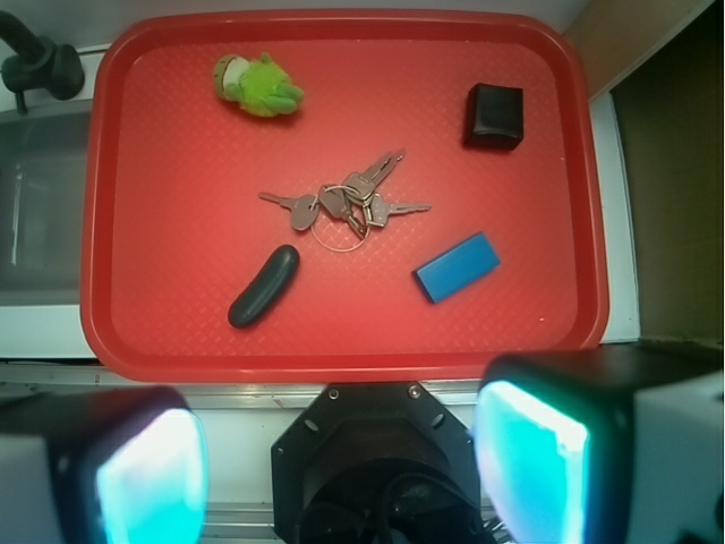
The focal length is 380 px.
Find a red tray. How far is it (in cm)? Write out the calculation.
Location: (179, 232)
Edges: (87, 196), (598, 196)
Size in pixels = 598 - 87 = 511 px
Actual size ≈ 41.7 cm
Depth = focal length × actual size / size in pixels = 380 × 41.7 / 511 = 31.0 cm
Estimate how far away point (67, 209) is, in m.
0.304
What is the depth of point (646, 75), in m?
0.284
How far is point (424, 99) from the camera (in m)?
0.316
